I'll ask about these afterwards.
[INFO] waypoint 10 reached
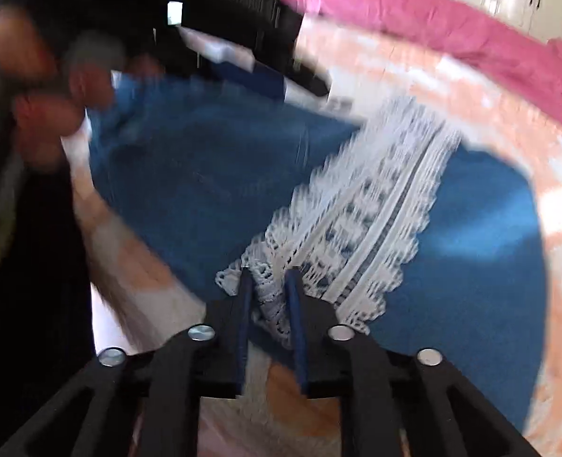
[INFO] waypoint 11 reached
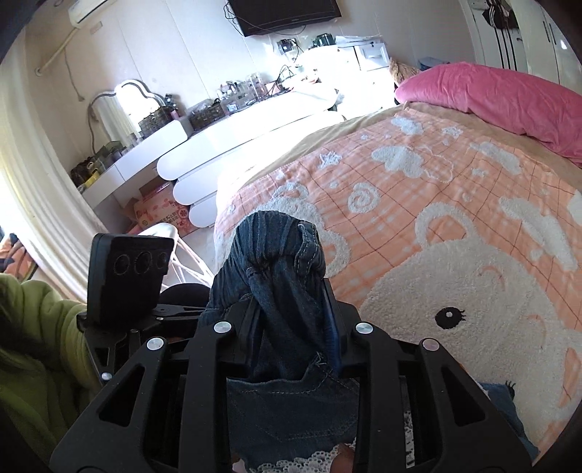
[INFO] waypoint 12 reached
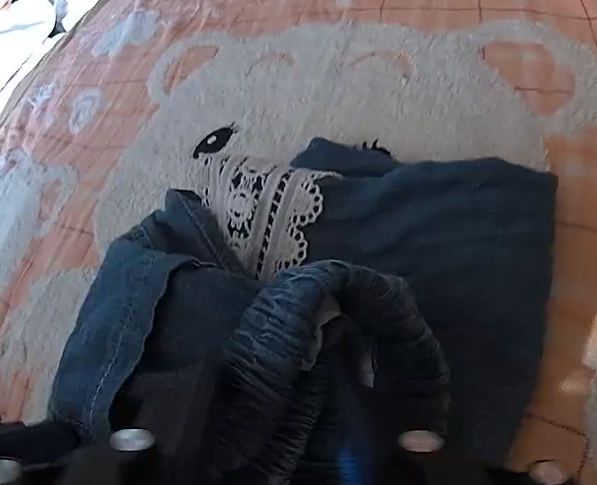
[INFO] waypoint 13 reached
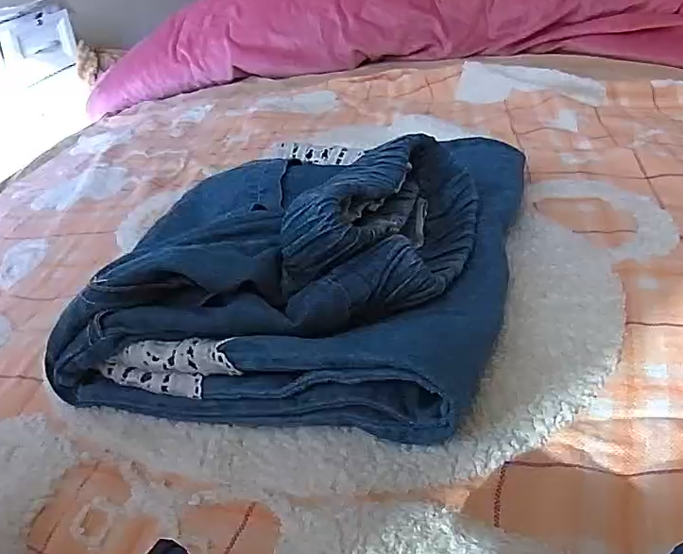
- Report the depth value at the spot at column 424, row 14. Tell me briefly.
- Somewhere near 80.4 cm.
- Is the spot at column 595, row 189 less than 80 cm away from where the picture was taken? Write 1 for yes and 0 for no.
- 1
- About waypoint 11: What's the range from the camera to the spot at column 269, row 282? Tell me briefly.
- Roughly 10.7 cm from the viewpoint.
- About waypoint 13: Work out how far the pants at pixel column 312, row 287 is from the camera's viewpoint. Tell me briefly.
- It's about 21.5 cm away.
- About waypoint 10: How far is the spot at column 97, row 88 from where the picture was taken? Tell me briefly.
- Its depth is about 9.1 cm.
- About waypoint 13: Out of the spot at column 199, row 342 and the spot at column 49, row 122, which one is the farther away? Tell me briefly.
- The spot at column 49, row 122, it's more distant.
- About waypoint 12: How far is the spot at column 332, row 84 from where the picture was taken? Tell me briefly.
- 26.6 cm from the camera.
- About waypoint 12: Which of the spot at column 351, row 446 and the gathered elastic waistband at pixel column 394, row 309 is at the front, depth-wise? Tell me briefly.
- The nearer one is the spot at column 351, row 446.
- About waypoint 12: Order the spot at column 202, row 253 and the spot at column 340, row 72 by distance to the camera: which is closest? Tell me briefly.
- The spot at column 202, row 253 is the nearer one.
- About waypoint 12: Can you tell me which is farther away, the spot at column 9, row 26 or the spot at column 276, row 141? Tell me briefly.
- Farther: the spot at column 9, row 26
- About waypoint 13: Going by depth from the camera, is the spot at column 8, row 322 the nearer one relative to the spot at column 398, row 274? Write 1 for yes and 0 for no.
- 0
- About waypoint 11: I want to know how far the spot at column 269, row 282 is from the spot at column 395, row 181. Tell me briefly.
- 34.1 cm or so.
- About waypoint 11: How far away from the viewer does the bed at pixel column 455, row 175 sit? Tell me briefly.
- I'd estimate 31.7 cm.
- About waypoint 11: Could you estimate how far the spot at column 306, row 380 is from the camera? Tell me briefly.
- Somewhere near 8.8 cm.
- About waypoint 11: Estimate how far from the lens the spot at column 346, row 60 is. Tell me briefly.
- Approximately 112.1 cm.
